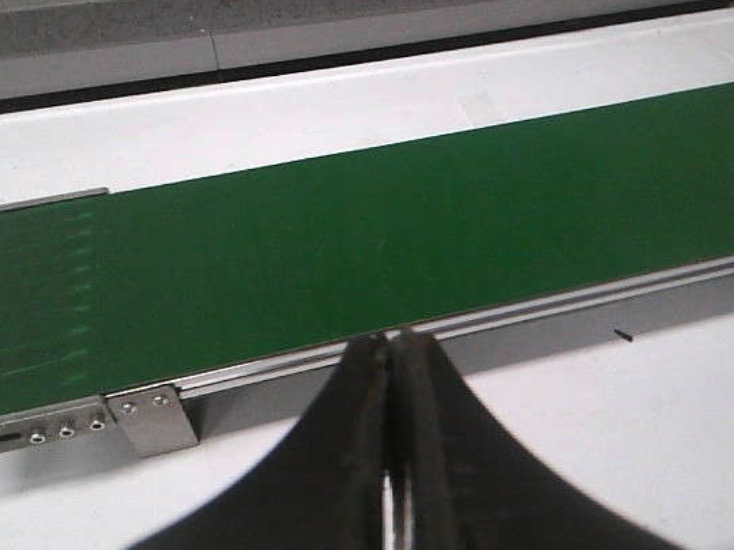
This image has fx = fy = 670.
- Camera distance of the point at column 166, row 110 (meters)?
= 0.595
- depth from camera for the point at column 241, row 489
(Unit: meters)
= 0.073
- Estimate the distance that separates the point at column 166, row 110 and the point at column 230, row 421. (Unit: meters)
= 0.311
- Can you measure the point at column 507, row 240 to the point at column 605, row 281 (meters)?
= 0.061
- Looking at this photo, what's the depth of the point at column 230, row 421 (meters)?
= 0.415
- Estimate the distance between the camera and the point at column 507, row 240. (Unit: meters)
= 0.405
